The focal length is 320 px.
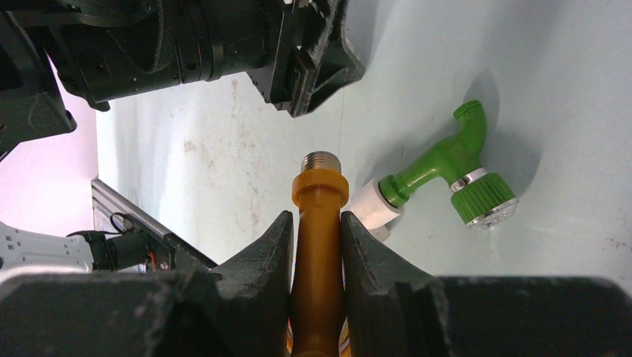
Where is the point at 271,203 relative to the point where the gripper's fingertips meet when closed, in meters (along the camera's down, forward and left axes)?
(0.012, 0.244, 0.057)

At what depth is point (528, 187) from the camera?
225 millimetres

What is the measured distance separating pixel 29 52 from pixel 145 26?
0.047 m

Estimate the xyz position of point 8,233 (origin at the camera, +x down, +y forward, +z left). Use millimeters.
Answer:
(61, 354, 345)

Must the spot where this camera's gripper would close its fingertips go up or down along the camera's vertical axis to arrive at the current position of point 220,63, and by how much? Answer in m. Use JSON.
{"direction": "up", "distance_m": 0.087}

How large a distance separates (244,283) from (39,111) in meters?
0.144

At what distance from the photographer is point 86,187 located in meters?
0.793

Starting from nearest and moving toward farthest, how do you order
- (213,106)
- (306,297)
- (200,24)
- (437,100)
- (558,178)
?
(306,297) → (200,24) → (558,178) → (437,100) → (213,106)

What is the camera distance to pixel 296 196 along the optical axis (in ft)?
0.479

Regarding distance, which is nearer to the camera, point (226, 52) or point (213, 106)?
point (226, 52)

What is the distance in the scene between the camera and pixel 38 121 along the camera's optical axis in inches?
5.87

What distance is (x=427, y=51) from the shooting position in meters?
0.256

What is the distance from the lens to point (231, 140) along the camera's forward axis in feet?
1.397

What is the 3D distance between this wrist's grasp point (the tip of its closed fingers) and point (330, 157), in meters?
0.030

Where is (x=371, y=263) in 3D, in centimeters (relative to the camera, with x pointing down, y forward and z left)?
(2.3, 8.5, -1.4)

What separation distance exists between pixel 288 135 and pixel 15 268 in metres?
0.331

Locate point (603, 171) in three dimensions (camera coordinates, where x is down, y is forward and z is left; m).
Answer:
(-0.005, 0.199, -0.179)

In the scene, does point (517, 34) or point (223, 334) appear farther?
point (517, 34)

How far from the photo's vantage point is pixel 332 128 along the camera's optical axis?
12.69 inches

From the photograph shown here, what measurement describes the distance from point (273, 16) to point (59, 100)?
0.119 m

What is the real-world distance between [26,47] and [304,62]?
13.8 cm

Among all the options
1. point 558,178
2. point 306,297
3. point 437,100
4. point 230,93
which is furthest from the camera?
point 230,93

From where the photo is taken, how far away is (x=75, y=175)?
0.764m

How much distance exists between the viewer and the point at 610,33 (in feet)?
0.623

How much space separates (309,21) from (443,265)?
21.6cm

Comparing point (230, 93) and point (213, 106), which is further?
point (213, 106)

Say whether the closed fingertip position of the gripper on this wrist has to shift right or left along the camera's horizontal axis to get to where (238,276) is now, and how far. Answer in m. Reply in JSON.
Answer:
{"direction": "left", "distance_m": 0.018}
